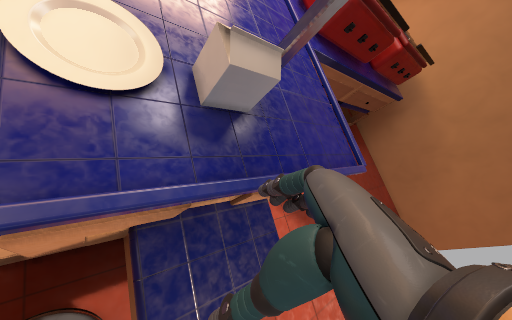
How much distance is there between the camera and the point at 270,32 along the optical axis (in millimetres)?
1110

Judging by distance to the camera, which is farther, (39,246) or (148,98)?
(39,246)

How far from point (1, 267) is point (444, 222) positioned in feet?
14.316

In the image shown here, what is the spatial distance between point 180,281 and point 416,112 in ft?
12.736

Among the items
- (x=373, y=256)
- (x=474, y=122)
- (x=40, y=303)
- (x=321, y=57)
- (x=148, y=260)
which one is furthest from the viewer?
(x=474, y=122)

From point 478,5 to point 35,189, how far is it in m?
4.505

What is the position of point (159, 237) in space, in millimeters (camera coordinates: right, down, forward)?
(-354, 284, 762)

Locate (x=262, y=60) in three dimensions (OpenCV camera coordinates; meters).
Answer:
(0.018, -0.268, 0.560)

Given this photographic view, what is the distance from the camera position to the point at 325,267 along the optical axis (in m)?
0.086

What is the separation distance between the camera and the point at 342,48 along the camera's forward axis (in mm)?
1940

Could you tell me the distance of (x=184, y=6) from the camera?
2.486 feet

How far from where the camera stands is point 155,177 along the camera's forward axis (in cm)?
45.7

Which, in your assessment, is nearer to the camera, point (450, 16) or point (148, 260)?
point (148, 260)

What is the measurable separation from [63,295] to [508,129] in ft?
14.308

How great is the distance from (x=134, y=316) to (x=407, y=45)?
3091 mm

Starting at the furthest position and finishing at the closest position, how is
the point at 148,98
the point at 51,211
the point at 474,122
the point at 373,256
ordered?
1. the point at 474,122
2. the point at 148,98
3. the point at 51,211
4. the point at 373,256

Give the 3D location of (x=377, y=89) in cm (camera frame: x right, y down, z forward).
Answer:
(150.1, -87.1, 256.6)

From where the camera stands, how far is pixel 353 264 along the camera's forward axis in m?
0.073

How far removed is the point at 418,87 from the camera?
3.189m

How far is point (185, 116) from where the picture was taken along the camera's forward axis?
56.9 cm

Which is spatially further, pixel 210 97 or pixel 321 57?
pixel 321 57

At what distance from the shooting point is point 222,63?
51.9 cm

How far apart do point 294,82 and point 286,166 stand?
519mm
